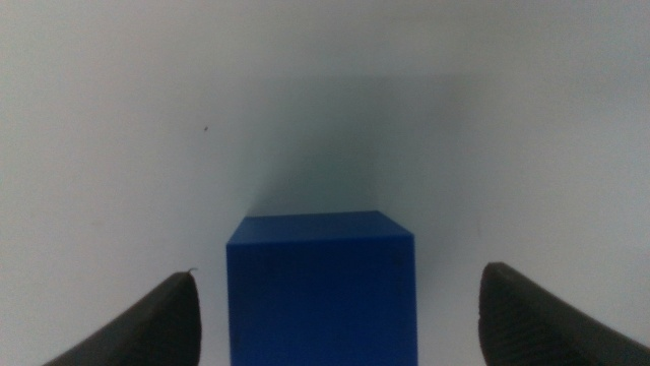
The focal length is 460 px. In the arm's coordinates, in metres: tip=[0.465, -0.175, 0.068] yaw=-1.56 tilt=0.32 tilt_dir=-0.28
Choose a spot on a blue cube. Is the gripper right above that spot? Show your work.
Blue cube: at (321, 265)
Where the gripper would land: (341, 289)
Error right in the image ≈ -0.005 m
Error up in the image ≈ 0.006 m
Image right, in the arm's axes = (cos(yaw), sin(yaw)) = (cos(-1.56), sin(-1.56)) = (0.011, -1.000)
Image up, in the arm's axes = (-sin(yaw), cos(yaw)) = (1.000, 0.011)
Move = error right × image right + error up × image up = -0.005 × (0.011, -1.000) + 0.006 × (1.000, 0.011) = (0.006, 0.005) m
New position = tip + move = (0.465, -0.175) + (0.006, 0.005) = (0.471, -0.170) m
Length of the move = √(0.006² + 0.005²) = 0.008 m
Lined up (within 0.02 m)? 0.008 < 0.02, so yes
